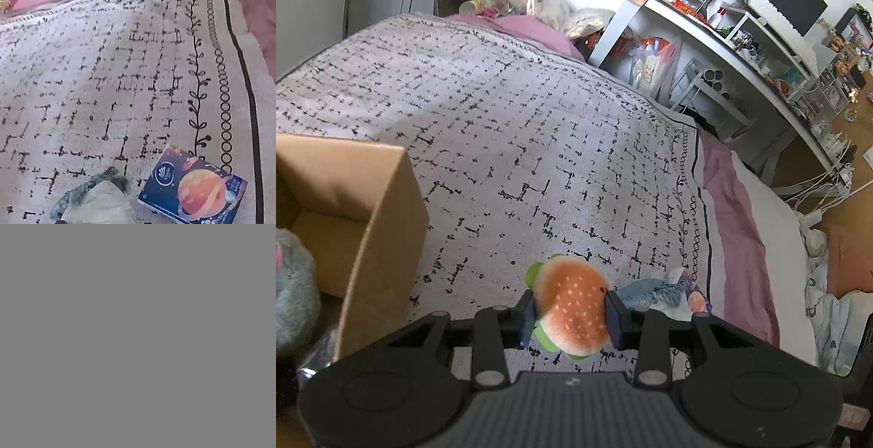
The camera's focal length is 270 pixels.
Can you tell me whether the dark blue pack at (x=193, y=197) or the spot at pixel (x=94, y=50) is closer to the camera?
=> The dark blue pack at (x=193, y=197).
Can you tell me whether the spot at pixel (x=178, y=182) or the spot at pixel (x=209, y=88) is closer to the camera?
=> The spot at pixel (x=178, y=182).
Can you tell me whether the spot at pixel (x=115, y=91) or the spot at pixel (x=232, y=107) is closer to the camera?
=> The spot at pixel (x=232, y=107).
